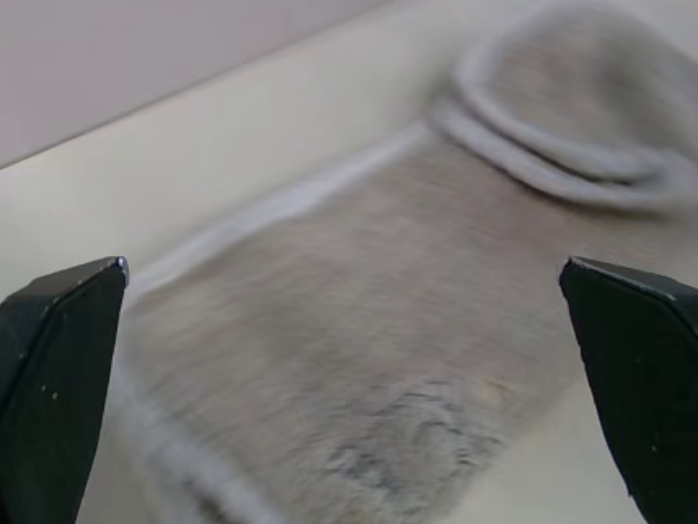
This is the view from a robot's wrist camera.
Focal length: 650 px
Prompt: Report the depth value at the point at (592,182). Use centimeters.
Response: The point at (592,182) sits 27 centimeters from the camera.

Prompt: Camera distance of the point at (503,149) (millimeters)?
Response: Seen from the camera, the point at (503,149) lies at a depth of 270 millimeters.

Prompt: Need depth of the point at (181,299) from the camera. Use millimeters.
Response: From the viewpoint of this photo, the point at (181,299) is 207 millimeters away.

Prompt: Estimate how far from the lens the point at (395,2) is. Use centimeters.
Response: In this image, the depth of the point at (395,2) is roughly 36 centimeters.

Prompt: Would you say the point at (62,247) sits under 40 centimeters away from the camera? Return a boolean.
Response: True

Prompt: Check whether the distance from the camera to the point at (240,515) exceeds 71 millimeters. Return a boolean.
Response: True

